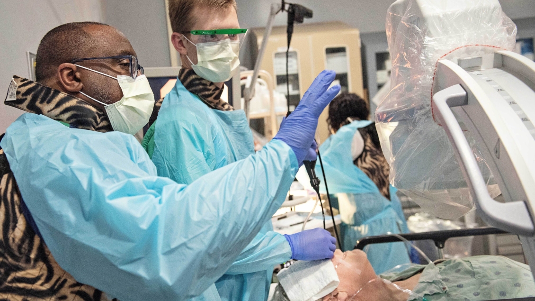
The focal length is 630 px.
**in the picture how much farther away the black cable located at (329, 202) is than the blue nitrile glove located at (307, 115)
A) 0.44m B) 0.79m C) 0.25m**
A)

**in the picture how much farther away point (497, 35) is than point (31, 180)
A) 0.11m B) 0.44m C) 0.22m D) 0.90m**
C)

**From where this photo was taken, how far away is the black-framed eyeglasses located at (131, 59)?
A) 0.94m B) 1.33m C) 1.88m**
B)

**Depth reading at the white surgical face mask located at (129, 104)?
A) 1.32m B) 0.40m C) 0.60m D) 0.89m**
A)

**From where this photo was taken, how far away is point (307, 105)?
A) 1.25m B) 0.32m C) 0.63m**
A)

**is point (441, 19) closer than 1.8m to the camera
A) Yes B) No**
A)

